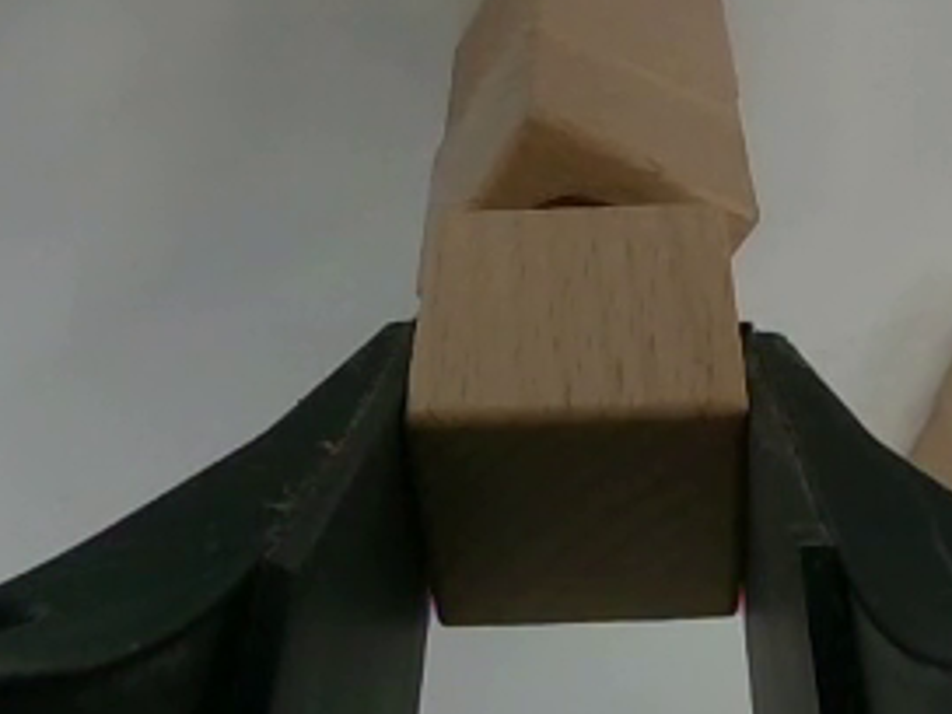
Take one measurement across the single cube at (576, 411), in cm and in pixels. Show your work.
Physical span ≈ 4.0 cm
Edge pixels: (571, 213), (583, 618)
Span in pixels = sqrt((583 - 571)^2 + (618 - 213)^2) = 405 px
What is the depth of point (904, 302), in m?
0.243
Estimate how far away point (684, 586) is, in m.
0.134
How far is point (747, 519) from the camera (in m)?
0.123
